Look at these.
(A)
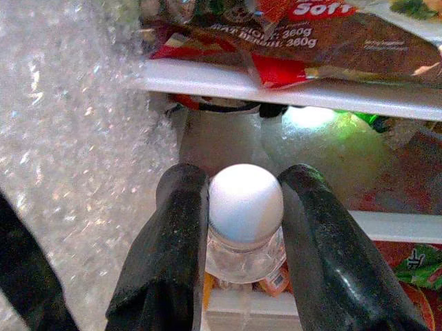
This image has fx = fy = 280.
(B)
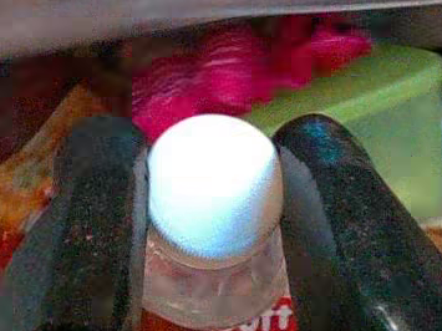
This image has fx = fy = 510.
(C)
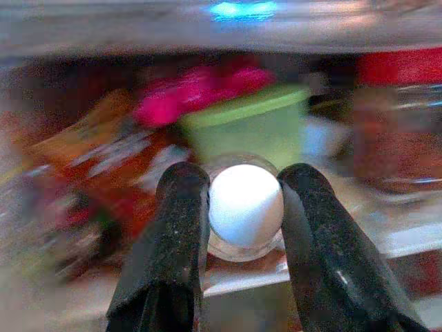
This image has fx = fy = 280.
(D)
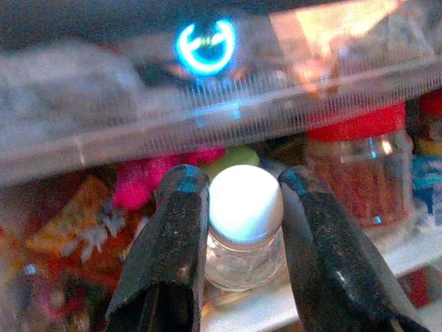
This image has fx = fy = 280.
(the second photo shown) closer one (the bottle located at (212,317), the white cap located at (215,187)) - the white cap
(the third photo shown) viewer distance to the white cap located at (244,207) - 89 millimeters
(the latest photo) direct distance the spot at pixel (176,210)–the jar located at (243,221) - 27 millimeters
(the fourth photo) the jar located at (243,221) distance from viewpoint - 88 millimeters
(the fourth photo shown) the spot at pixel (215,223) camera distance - 88 millimeters
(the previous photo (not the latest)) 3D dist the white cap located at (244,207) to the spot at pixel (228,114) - 134 millimeters
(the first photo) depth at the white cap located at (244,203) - 89 millimeters
